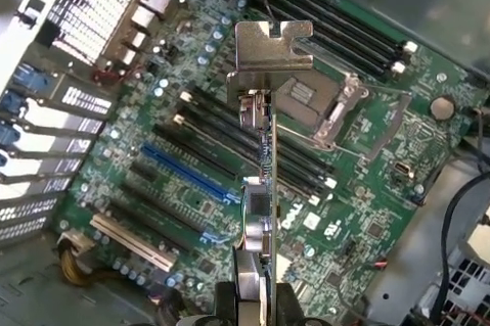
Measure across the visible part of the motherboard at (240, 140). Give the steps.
Physical size ≈ 29.0 cm
Edges: (125, 76), (403, 232)
Apparent size = √((403 - 125)² + (232 - 76)²) = 319 px
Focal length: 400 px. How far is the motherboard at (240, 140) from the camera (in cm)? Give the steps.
Depth = focal length · physical size / apparent size = 400 · 29.0 / 319 = 36.4 cm
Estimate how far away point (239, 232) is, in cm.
37.0
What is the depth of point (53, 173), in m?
0.339
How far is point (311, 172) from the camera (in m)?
0.359
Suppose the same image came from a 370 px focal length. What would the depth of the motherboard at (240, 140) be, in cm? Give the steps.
Depth = focal length · physical size / apparent size = 370 · 29.0 / 319 = 33.6 cm
